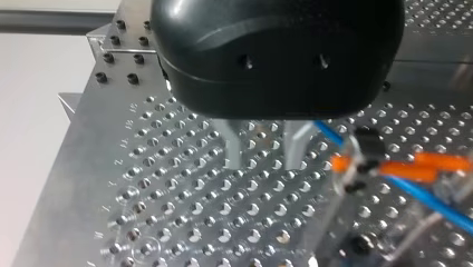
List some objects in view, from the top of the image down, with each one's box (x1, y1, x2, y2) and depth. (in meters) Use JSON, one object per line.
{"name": "black screw", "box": [116, 20, 126, 30], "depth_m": 0.377}
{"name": "black screw", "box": [138, 37, 148, 47], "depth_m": 0.357}
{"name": "black screw", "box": [103, 52, 114, 63], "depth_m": 0.338}
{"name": "black screw", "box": [133, 55, 144, 65], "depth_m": 0.344}
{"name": "black screw", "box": [95, 72, 107, 83], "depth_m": 0.319}
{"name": "black screw", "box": [127, 73, 139, 85], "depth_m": 0.320}
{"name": "black screw", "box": [350, 236, 371, 256], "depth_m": 0.228}

